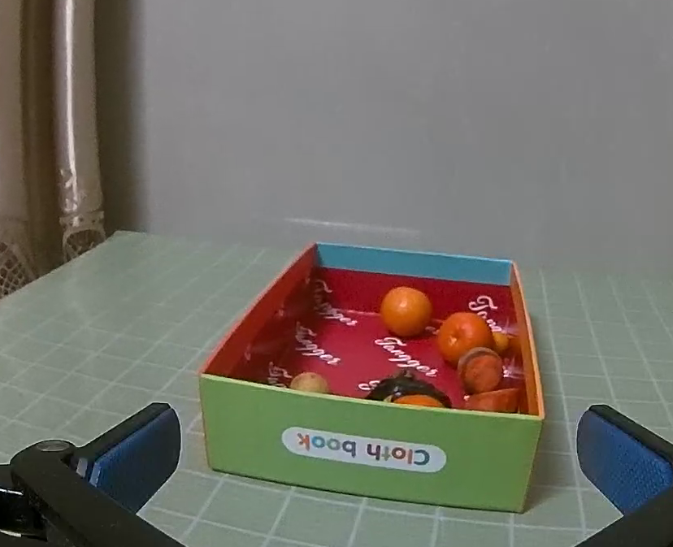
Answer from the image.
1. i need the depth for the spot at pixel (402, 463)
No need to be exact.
0.27 metres
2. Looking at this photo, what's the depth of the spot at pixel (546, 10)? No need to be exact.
0.57 metres
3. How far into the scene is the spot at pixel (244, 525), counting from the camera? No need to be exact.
0.26 metres
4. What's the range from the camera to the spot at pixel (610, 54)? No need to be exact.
0.57 metres
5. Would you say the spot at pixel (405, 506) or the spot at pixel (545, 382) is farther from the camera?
The spot at pixel (545, 382)
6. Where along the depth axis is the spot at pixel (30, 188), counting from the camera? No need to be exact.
0.69 metres
